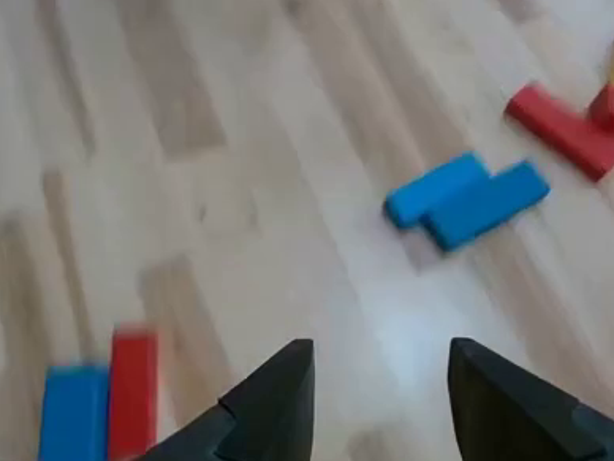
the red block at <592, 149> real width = 1.2 inches
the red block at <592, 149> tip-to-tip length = 3.5 inches
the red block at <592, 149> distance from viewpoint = 14.8 inches
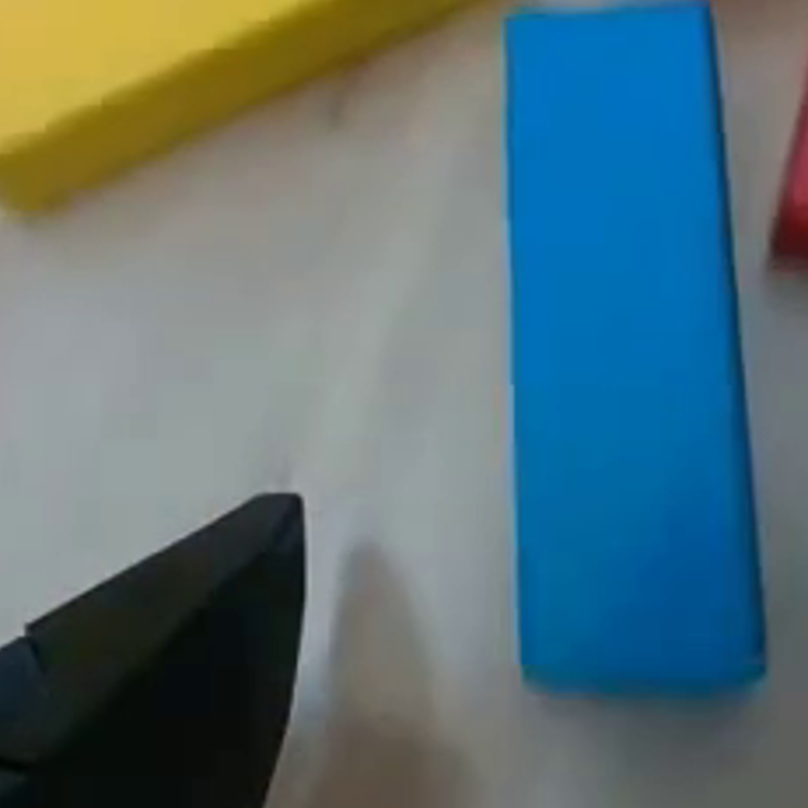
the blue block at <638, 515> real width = 0.9 inches
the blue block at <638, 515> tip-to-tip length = 2.9 inches
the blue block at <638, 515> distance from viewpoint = 4.4 inches
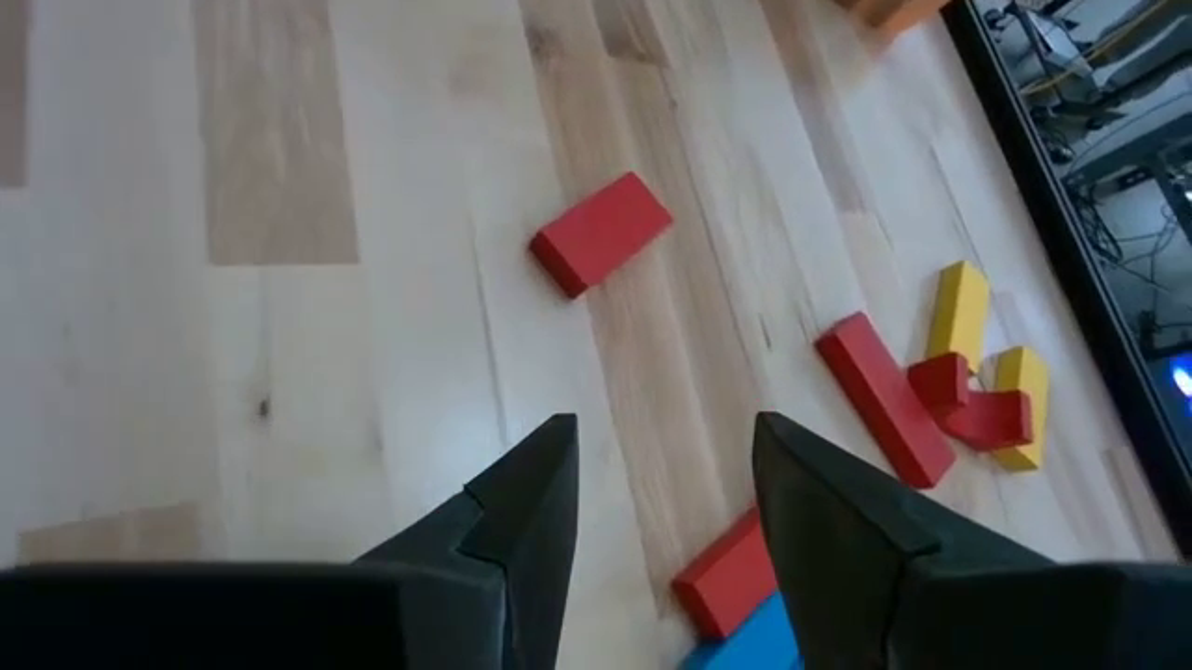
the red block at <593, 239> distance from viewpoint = 9.7 inches
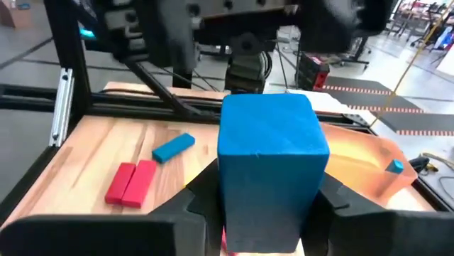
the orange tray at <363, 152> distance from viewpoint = 20.9 inches
